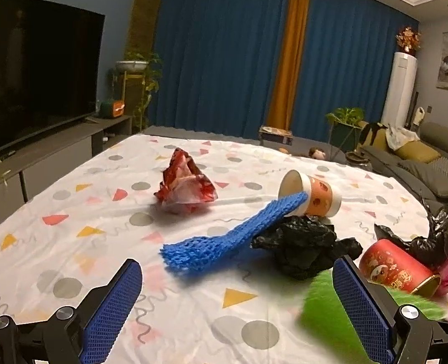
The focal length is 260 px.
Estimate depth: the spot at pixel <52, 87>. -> 125.7 centimetres
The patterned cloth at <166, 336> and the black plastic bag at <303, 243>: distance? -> 14.9 centimetres
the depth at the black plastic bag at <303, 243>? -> 22.8 centimetres
